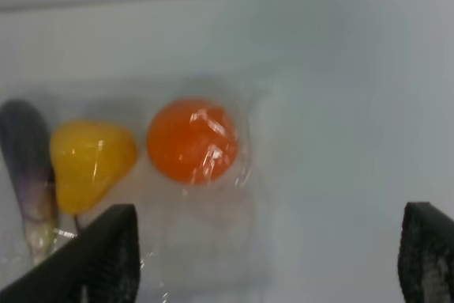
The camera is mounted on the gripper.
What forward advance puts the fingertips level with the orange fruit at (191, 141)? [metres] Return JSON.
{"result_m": 0.254}
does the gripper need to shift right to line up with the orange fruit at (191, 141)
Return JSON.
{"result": false}
